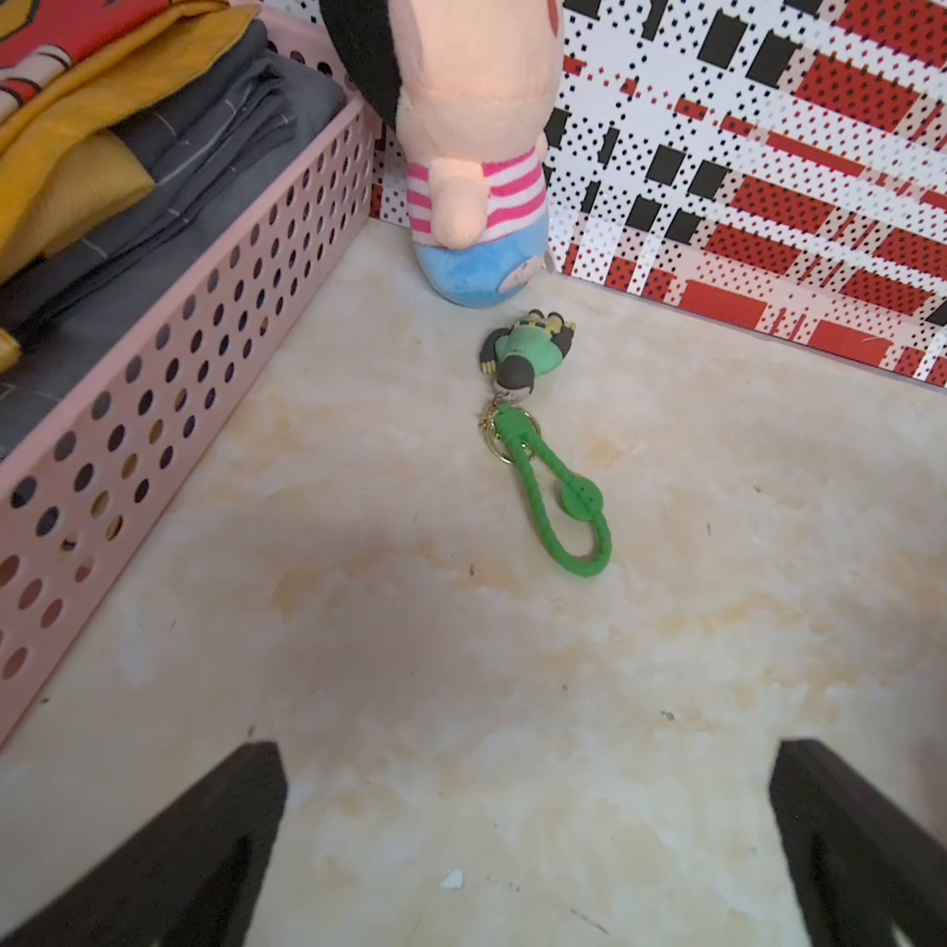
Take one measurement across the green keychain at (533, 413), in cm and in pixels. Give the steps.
Actual span ≈ 12.9 cm
Edge pixels: (517, 320), (560, 565)
Span in the image = √((560 - 517)² + (565 - 320)²) = 249 px
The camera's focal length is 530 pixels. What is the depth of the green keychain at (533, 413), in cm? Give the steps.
Distance from the camera = focal length × actual span / span in the image = 530 × 12.9 / 249 = 27.5 cm
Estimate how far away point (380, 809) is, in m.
0.18
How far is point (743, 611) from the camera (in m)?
0.26
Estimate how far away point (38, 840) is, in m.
0.15
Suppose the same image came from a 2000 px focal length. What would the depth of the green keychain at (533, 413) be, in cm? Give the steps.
Distance from the camera = focal length × actual span / span in the image = 2000 × 12.9 / 249 = 103.6 cm
